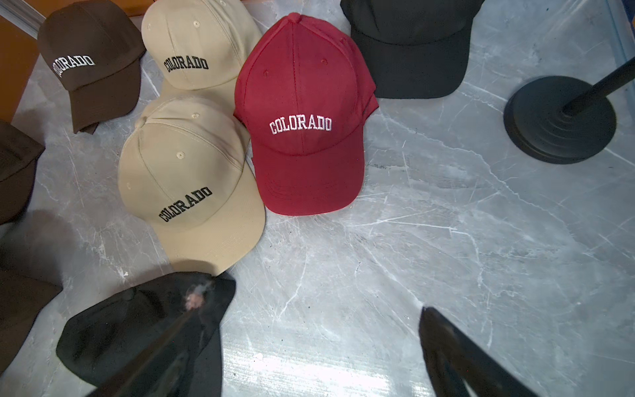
> Quick one: tapping the red cap at column 305, row 86 to move it farther from the beige cap at column 188, row 188. left or right side, as seen in the image?
left
> Suppose the camera were aimed squarely at the red cap at column 305, row 86. Which way, right or left, should it pan to center the beige cap at column 188, row 188?
left
> Viewed upside down, would the beige cap at column 188, row 188 look lower in the photo than the red cap at column 305, row 86?
no
> Zoomed in at the bottom of this image and scrolling up, which of the beige cap at column 188, row 188 or the red cap at column 305, row 86 comes into view first?
the beige cap
